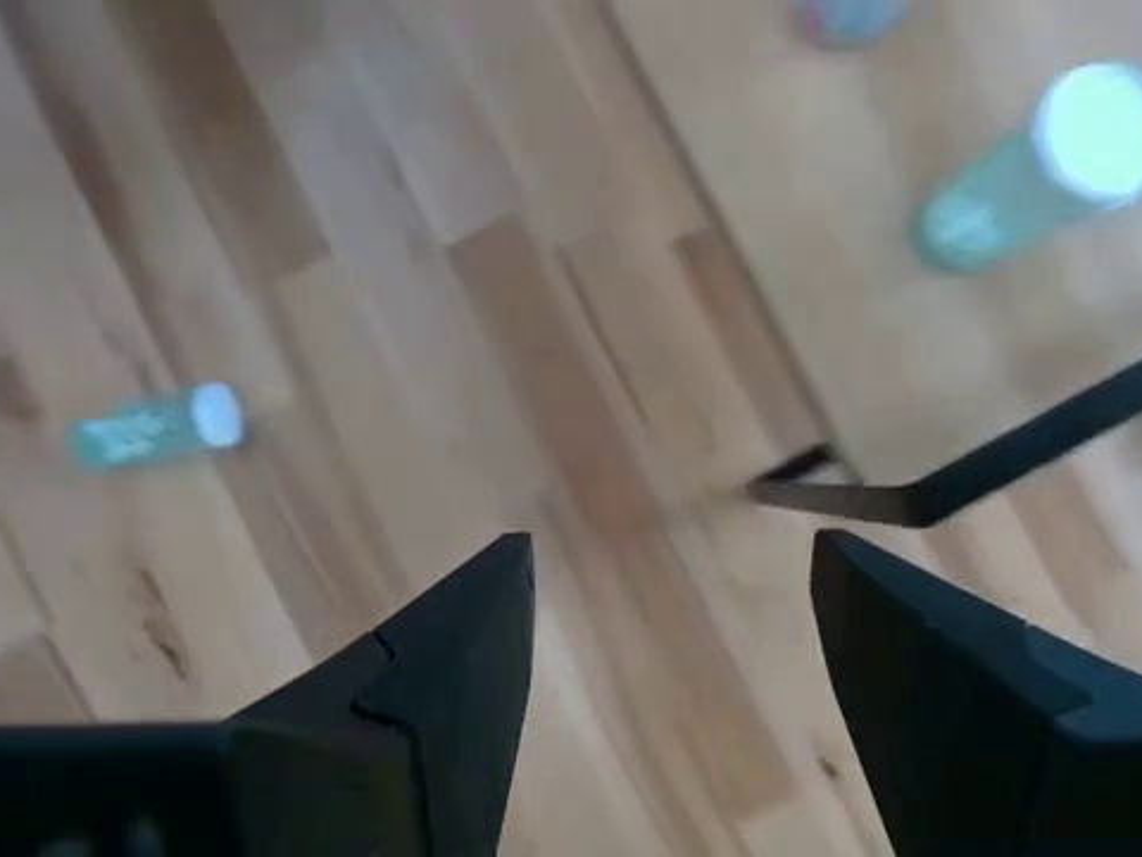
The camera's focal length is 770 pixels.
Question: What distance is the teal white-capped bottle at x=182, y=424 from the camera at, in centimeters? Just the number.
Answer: 31.9

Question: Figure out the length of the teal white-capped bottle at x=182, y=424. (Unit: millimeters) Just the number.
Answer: 71

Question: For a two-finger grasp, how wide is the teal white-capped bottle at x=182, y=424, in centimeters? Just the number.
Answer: 2.7

